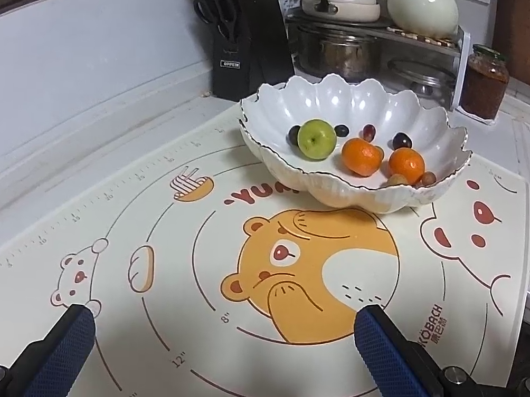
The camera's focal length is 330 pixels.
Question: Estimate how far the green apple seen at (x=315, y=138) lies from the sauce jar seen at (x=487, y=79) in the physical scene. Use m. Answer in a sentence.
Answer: The real-world distance between the sauce jar seen at (x=487, y=79) and the green apple seen at (x=315, y=138) is approximately 0.445 m.

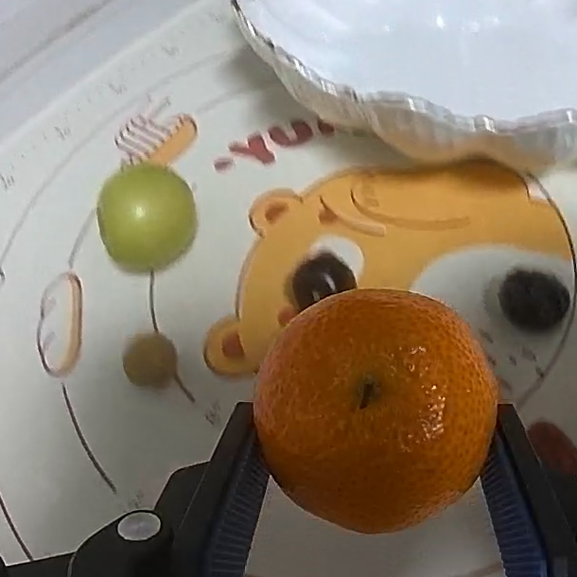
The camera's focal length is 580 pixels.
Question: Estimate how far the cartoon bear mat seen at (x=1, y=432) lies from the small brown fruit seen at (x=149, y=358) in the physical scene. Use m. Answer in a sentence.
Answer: The real-world distance between the small brown fruit seen at (x=149, y=358) and the cartoon bear mat seen at (x=1, y=432) is approximately 0.086 m.

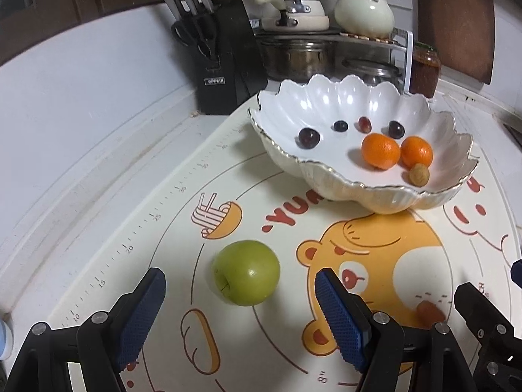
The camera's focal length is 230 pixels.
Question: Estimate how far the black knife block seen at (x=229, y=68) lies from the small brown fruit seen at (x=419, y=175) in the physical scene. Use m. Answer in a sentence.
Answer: The real-world distance between the small brown fruit seen at (x=419, y=175) and the black knife block seen at (x=229, y=68) is approximately 0.336 m.

